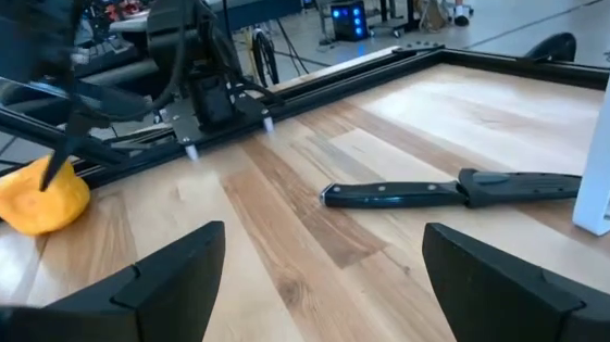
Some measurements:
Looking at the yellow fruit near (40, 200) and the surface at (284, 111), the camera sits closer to the yellow fruit near (40, 200).
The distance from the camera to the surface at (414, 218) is 267 mm.
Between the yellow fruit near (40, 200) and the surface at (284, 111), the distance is 300 mm.
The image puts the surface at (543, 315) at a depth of 64 mm.
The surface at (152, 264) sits 75 mm from the camera.
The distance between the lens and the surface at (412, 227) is 259 mm.
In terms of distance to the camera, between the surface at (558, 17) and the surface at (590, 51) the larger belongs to the surface at (558, 17).
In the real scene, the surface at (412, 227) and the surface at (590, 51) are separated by 3429 mm, point to point.
